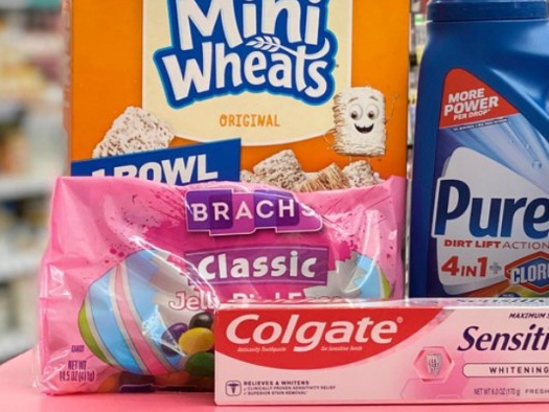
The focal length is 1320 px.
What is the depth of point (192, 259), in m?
1.056
